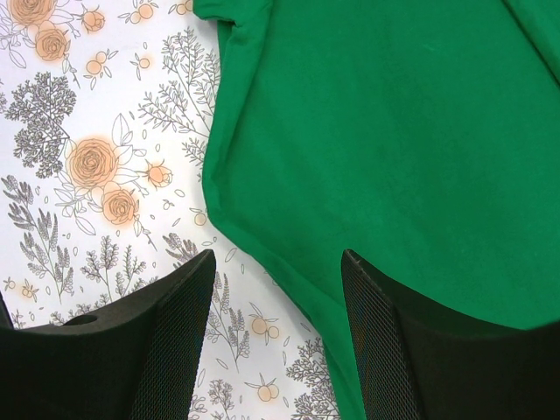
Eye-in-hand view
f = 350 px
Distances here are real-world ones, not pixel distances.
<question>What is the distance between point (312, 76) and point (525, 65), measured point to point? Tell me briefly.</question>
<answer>Looks like 0.151 metres.</answer>
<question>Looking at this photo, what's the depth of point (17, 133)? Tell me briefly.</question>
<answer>Somewhere near 0.273 metres.</answer>
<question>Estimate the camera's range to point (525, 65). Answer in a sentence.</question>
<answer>The depth is 0.241 metres.</answer>
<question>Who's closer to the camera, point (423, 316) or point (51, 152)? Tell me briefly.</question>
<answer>Point (423, 316).</answer>
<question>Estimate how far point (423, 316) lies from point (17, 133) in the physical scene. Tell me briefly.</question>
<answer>0.324 metres</answer>
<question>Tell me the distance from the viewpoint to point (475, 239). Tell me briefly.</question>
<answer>0.236 metres, roughly.</answer>
